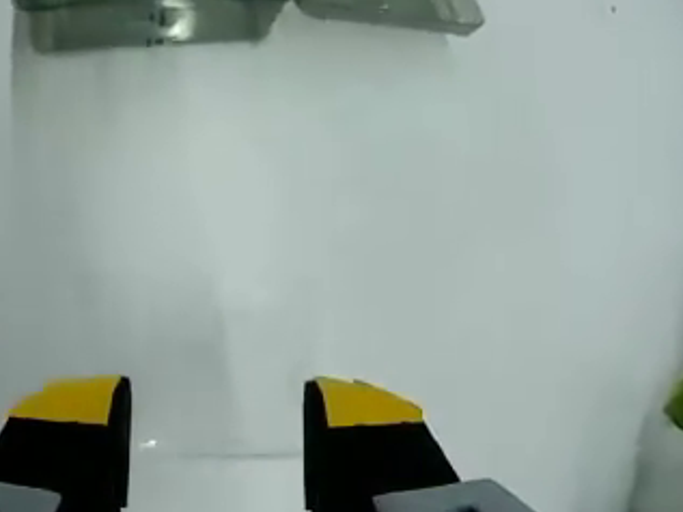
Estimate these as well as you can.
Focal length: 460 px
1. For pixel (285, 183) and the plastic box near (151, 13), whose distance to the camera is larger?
Probably pixel (285, 183).
